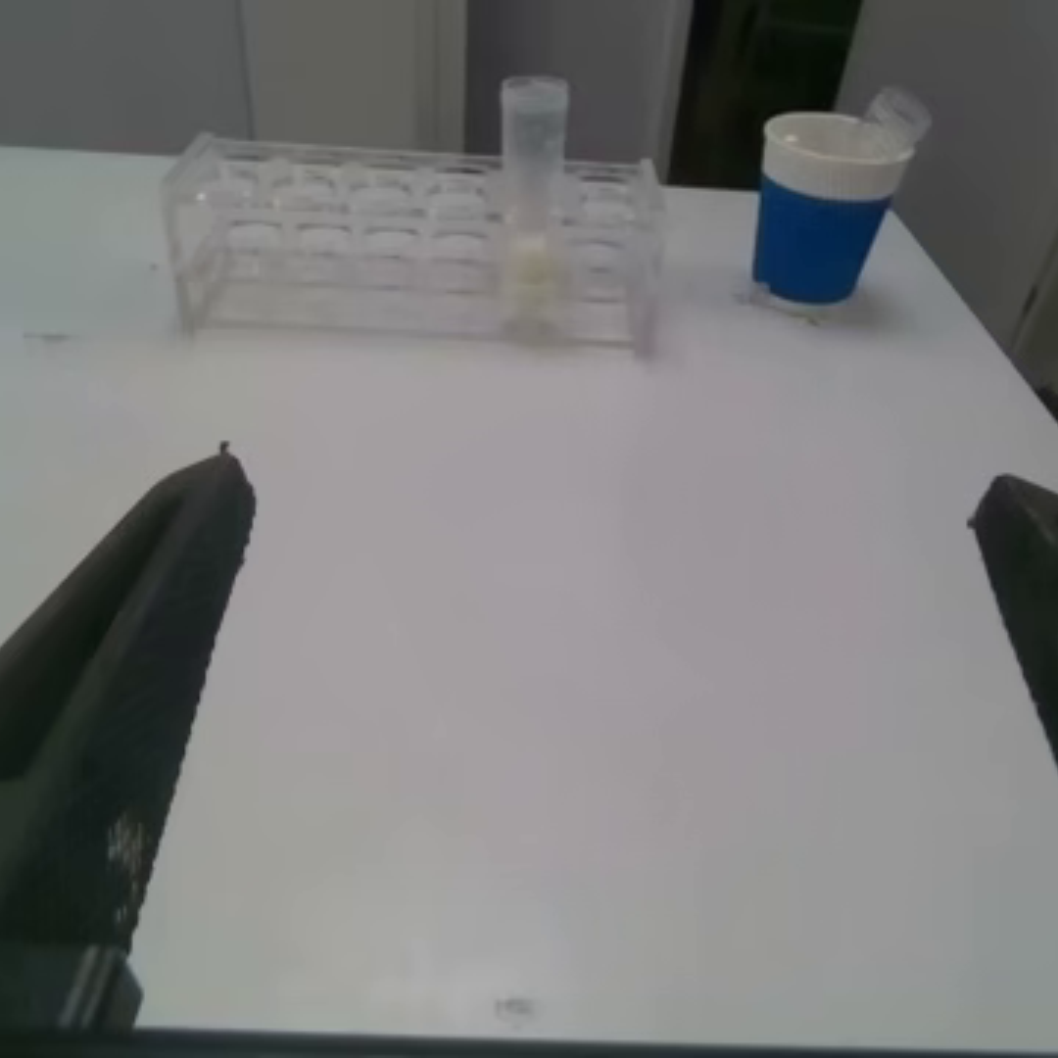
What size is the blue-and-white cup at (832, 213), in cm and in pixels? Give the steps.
Real size ≈ 10.0 cm
Edges: (824, 303), (841, 116)
Apparent size = √((841 - 824)² + (303 - 116)²) = 188 px
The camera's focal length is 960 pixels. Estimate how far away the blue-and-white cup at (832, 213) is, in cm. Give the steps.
Distance from the camera = focal length × real size / apparent size = 960 × 10.0 / 188 = 51.1 cm
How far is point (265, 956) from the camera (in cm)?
24.6
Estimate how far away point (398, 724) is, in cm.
30.4
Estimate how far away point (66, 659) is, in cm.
8.8
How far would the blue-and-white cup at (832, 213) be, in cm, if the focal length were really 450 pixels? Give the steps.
Distance from the camera = focal length × real size / apparent size = 450 × 10.0 / 188 = 23.9 cm
